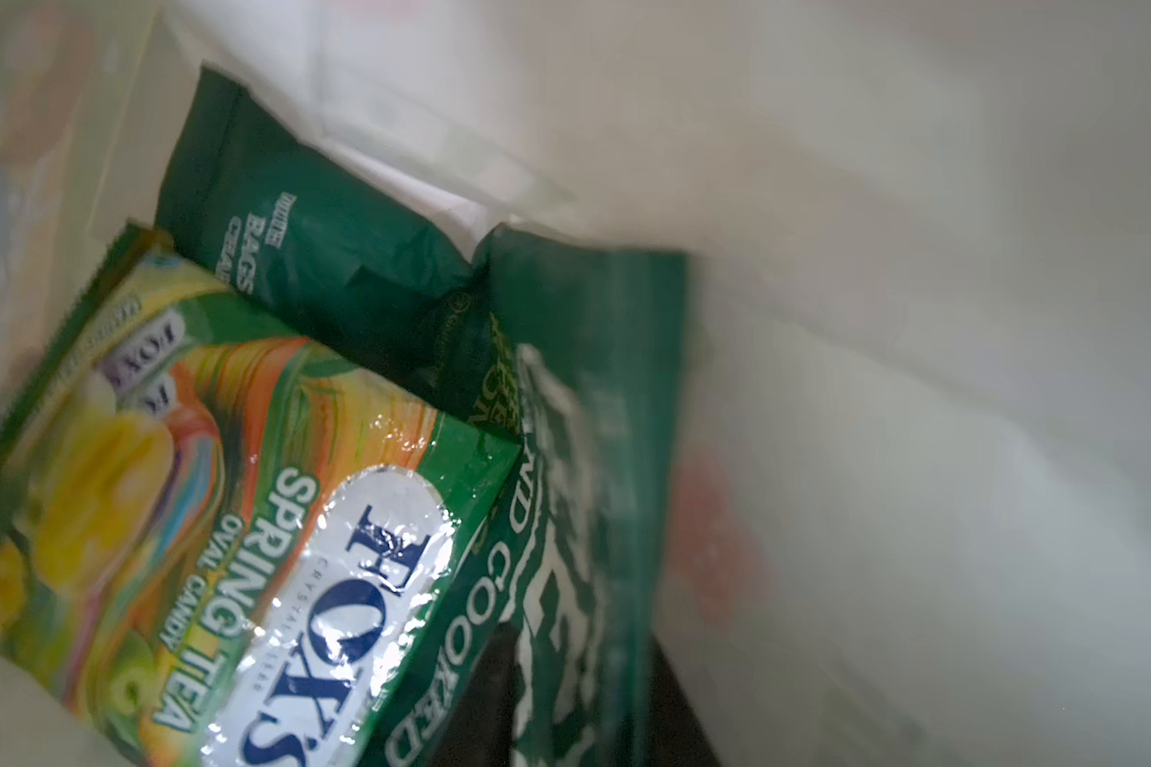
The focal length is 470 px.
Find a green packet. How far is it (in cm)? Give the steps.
Pixel: (235, 506)
Opposite edges: (98, 729), (326, 347)
Apparent span = √((326 − 98)² + (729 − 347)²) = 445 px
Real span ≈ 11.5 cm
Depth = focal length × real span / apparent span = 470 × 11.5 / 445 = 12.1 cm
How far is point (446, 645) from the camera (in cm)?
11.8
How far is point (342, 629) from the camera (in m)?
0.12
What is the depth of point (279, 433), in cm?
11.9
